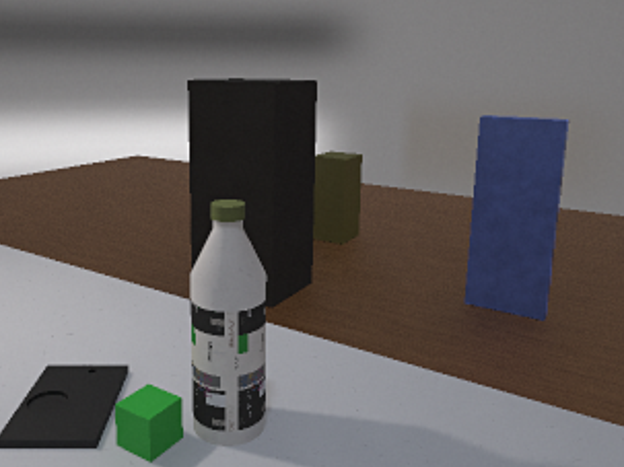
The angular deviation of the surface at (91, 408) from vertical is 90 degrees.
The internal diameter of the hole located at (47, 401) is 1.5 in.
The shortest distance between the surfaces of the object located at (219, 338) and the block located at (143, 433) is 0.5 in.
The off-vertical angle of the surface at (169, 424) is 0 degrees.
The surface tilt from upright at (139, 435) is 0 degrees.
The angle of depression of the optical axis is 16 degrees.
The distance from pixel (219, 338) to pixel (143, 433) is 4.1 in.
